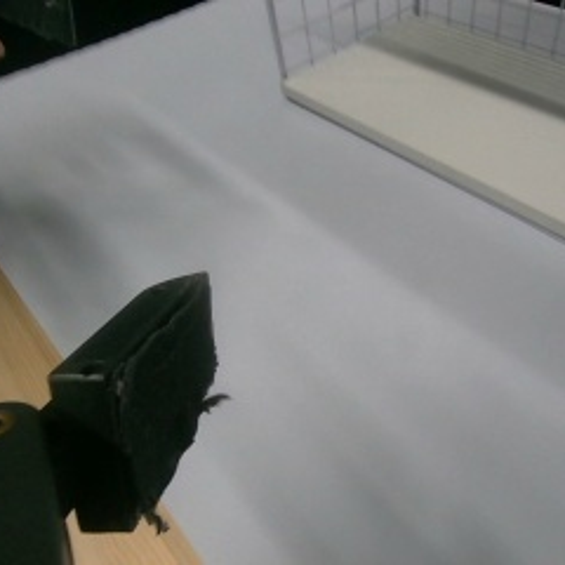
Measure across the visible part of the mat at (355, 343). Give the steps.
True size ≈ 22.1 cm
Edge pixels: (170, 487), (516, 219)
Apparent size = √((516 − 170)² + (487 − 219)²) = 438 px
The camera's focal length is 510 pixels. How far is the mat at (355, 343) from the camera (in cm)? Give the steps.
Depth = focal length × true size ÷ apparent size = 510 × 22.1 ÷ 438 = 25.7 cm
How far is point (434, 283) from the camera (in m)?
0.265
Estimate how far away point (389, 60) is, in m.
0.400
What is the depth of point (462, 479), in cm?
19.9
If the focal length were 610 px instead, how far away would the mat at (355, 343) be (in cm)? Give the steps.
Depth = focal length × true size ÷ apparent size = 610 × 22.1 ÷ 438 = 30.8 cm
